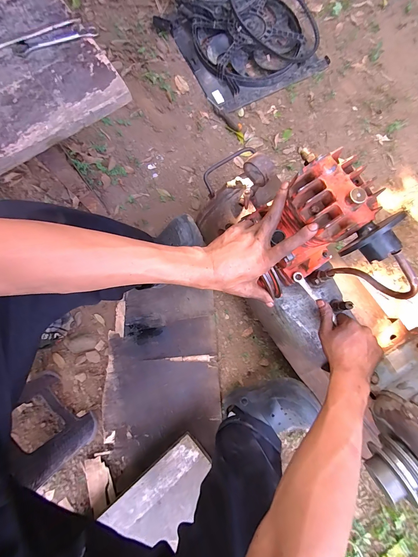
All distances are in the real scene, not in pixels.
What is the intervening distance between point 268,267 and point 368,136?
880 millimetres

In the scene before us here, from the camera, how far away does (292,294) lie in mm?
533

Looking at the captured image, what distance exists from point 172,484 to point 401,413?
57.7cm

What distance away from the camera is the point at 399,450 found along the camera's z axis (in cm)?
35.1

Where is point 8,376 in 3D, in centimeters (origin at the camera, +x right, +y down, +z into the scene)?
(-26.0, 12.5, 35.9)

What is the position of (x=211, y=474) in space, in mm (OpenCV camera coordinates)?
(7, 369, 528)

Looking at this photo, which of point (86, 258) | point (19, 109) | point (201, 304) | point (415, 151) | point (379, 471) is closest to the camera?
point (86, 258)

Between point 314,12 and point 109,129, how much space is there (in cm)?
91.5

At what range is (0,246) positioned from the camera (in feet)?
0.76

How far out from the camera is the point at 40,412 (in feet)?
2.52

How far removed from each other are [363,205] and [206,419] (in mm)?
697

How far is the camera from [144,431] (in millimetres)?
756

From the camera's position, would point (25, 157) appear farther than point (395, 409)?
Yes

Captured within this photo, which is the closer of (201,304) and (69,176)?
(69,176)

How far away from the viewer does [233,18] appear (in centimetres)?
83.9

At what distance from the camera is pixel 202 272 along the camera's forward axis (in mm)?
343

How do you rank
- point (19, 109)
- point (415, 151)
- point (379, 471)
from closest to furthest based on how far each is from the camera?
point (379, 471)
point (19, 109)
point (415, 151)

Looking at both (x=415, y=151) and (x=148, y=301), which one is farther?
(x=415, y=151)

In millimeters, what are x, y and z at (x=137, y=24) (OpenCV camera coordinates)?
(-269, -959, 937)

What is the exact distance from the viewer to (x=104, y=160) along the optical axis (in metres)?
0.86

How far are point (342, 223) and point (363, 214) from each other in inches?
0.94

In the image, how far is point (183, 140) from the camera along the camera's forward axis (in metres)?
0.89

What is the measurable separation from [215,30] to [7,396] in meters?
1.20
